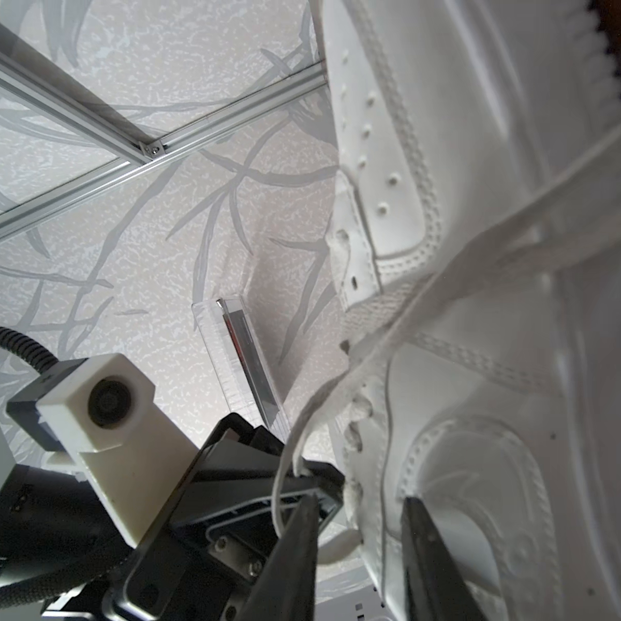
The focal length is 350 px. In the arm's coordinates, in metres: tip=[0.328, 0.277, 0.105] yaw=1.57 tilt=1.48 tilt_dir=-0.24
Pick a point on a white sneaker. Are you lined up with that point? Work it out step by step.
White sneaker: at (500, 399)
Where the gripper would land if it went straight down: (496, 460)
Error right in the picture ≈ -0.016 m
Error up in the picture ≈ 0.000 m
Picture right, in the arm's axes = (cos(yaw), sin(yaw)) = (cos(1.57), sin(1.57)) = (0.001, 1.000)
Picture up, in the arm's axes = (-sin(yaw), cos(yaw)) = (-1.000, 0.001)
Move = error right × picture right + error up × picture up = -0.016 × (0.001, 1.000) + 0.000 × (-1.000, 0.001) = (0.000, -0.016) m
Target = tip + move = (0.328, 0.277) + (0.000, -0.016) = (0.328, 0.261) m
Length of the move = √(0.000² + (-0.016)²) = 0.016 m
Lined up (within 0.02 m)? 0.016 < 0.02, so yes
